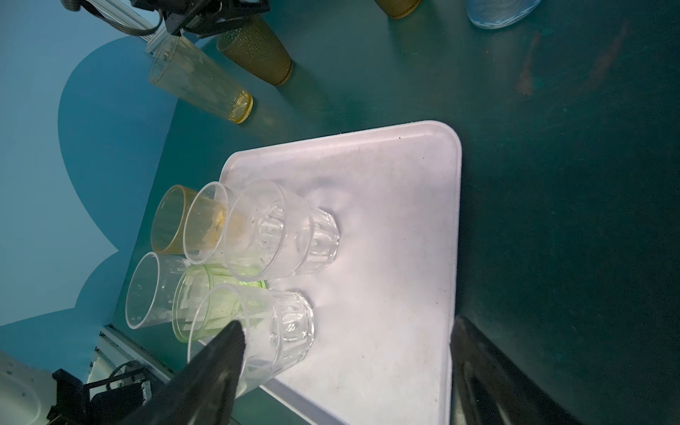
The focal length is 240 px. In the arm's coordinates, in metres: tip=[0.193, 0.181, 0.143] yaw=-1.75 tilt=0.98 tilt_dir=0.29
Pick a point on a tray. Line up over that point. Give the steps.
Tray: pixel (372, 374)
Going straight down, the gripper lands at: (428, 310)
Gap right in the picture ~ -0.055 m
Gap up in the picture ~ -0.050 m
Picture right, in the arm's axes = (cos(yaw), sin(yaw)) = (cos(-1.75), sin(-1.75)) = (-0.178, -0.984)
Picture up, in the arm's axes = (-sin(yaw), cos(yaw)) = (0.984, -0.178)
Move = gap right * picture right + gap up * picture up = -0.055 * (-0.178, -0.984) + (-0.050) * (0.984, -0.178) = (-0.039, 0.063) m
New position = tip + move = (0.193, 0.181) + (-0.039, 0.063) = (0.154, 0.244) m
Distance to move = sqrt((-0.039)**2 + 0.063**2) = 0.074 m
Lined up already (within 0.02 m)? 0.074 >= 0.02, so no
